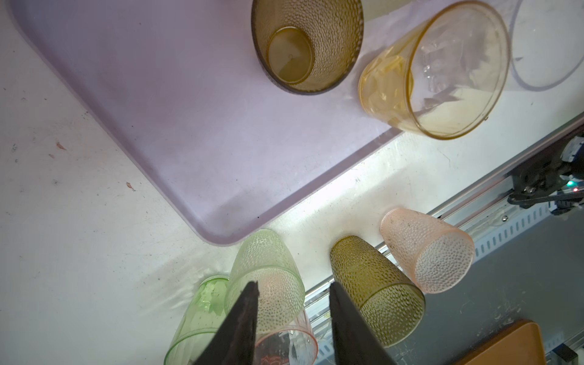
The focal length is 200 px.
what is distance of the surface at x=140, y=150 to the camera 198 millimetres
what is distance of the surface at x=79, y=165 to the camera 195 millimetres
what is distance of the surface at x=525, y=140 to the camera 288 millimetres
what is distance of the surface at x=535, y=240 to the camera 349 millimetres
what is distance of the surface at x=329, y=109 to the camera 220 millimetres
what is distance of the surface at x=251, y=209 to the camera 237 millimetres
